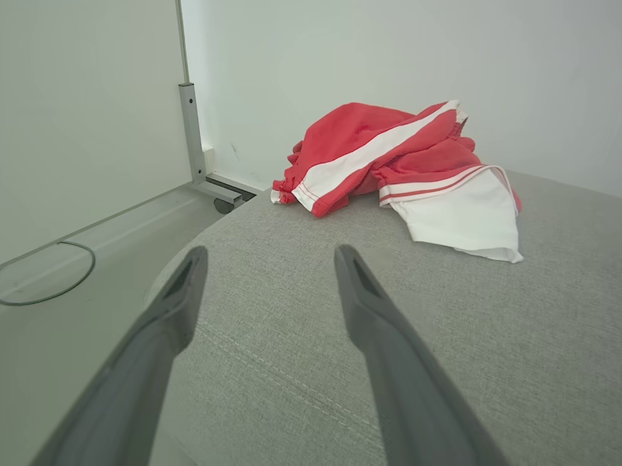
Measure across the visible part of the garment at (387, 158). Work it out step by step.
True span ≈ 22.6 cm
Opposite edges: (304, 139), (511, 188)
Span in the image = √((511 − 304)² + (188 − 139)²) = 213 px
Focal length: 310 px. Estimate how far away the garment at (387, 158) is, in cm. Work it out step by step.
Distance from the camera = focal length × true span / span in the image = 310 × 22.6 / 213 = 32.9 cm
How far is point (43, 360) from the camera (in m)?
0.551
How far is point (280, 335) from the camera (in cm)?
24.2
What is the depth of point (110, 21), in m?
0.668
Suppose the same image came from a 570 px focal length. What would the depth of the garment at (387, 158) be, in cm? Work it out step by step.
Distance from the camera = focal length × true span / span in the image = 570 × 22.6 / 213 = 60.5 cm
